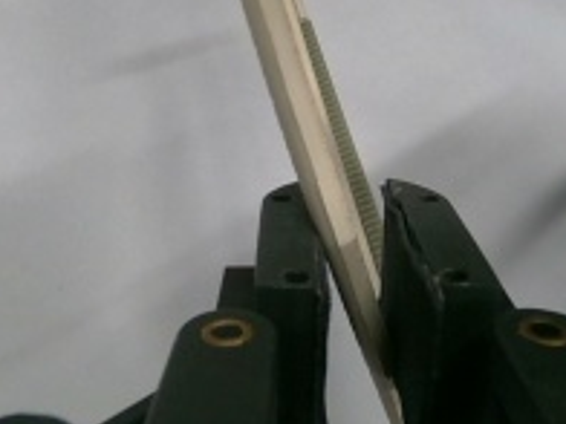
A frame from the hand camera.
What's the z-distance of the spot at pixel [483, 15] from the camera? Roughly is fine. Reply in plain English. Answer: The camera is 0.30 m from the spot at pixel [483, 15].
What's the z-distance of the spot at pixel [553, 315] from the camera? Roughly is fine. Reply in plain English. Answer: The camera is 0.07 m from the spot at pixel [553, 315].
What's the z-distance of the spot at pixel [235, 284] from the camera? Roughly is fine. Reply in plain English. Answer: The camera is 0.09 m from the spot at pixel [235, 284].
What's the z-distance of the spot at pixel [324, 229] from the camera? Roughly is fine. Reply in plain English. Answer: The camera is 0.10 m from the spot at pixel [324, 229].
